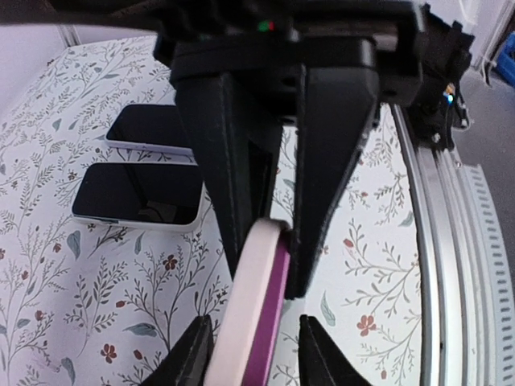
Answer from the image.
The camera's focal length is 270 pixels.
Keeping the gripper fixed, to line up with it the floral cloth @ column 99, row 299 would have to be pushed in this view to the right.
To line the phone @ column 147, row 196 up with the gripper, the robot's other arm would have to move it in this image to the right.
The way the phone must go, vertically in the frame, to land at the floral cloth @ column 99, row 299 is down.
